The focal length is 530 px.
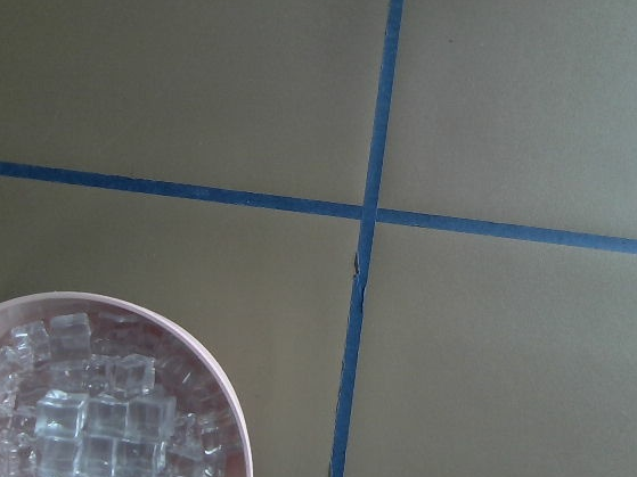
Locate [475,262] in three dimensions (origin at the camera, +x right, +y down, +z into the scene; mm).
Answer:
(113, 17, 377)

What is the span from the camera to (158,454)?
32.0 centimetres

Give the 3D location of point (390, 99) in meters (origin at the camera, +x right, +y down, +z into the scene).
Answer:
(0.052, -0.101, 0.382)

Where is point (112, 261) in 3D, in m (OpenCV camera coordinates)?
(-0.148, 0.016, 0.382)

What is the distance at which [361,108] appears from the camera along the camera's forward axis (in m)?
0.38

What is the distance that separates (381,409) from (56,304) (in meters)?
0.22

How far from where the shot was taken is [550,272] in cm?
37.6

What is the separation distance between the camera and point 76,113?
386 mm

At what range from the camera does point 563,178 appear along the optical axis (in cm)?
37.8

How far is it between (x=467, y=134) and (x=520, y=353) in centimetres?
16.2

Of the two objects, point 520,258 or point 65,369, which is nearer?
point 65,369

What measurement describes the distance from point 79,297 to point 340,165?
0.19 metres

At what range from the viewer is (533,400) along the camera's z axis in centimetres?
37.3

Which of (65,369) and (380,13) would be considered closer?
(65,369)

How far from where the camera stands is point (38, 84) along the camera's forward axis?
0.39m

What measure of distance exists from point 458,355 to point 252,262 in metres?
0.16

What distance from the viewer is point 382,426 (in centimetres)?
37.5

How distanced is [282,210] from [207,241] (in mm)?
58

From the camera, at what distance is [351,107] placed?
382 millimetres

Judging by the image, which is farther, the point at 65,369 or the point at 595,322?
the point at 595,322

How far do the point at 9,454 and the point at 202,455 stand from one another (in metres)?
0.12
